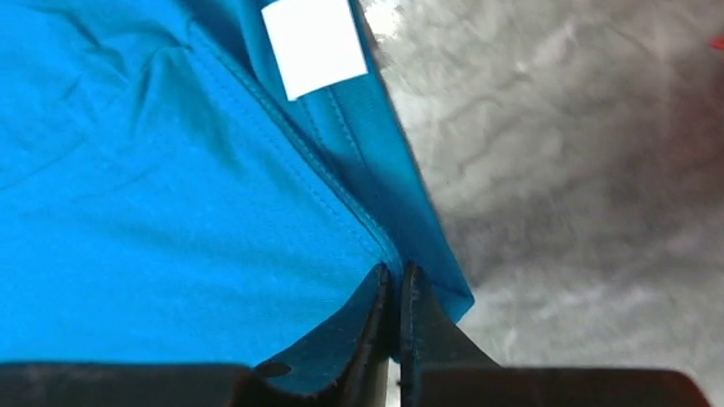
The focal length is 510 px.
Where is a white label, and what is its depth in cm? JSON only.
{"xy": [310, 25], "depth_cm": 13.5}
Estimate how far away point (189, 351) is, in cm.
18.8
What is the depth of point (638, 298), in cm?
15.2
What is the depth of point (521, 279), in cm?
15.7
